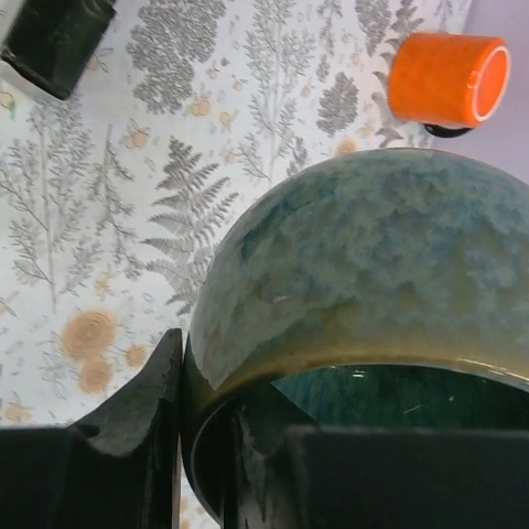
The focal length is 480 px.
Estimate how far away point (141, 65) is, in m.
0.32
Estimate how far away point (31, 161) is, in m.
0.29
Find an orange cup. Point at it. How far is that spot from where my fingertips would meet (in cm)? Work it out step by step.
Where the fingertips would meet: pixel (199, 328), depth ≈ 14.9 cm
Orange cup: pixel (449, 77), depth ≈ 45.2 cm
Forward = object depth − fingertip depth = 45.2 − 14.9 = 30.3 cm
Right of the fingertips ≈ 23.7 cm
Down from the fingertips ≈ -20.2 cm
Total distance = √(forward² + right² + down²) = √(30.3² + 23.7² + (-20.2)²) = 43.4 cm
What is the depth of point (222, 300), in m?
0.10
